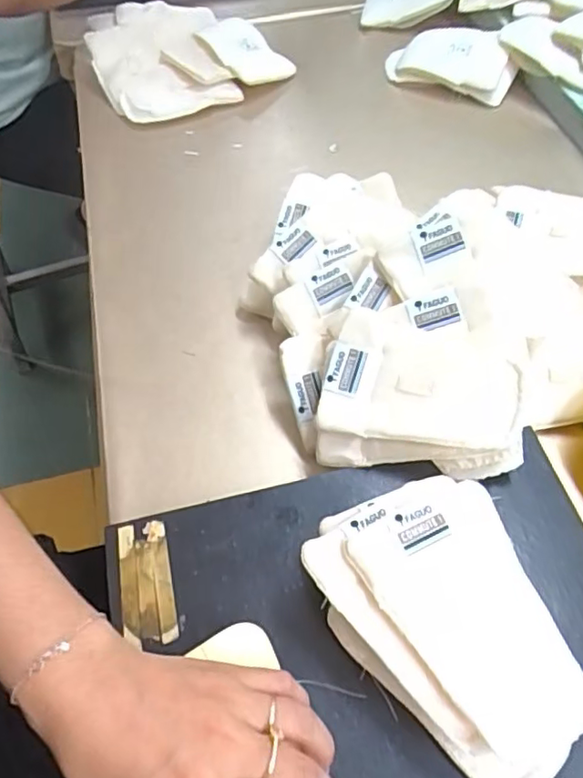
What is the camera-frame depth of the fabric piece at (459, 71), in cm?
70.6
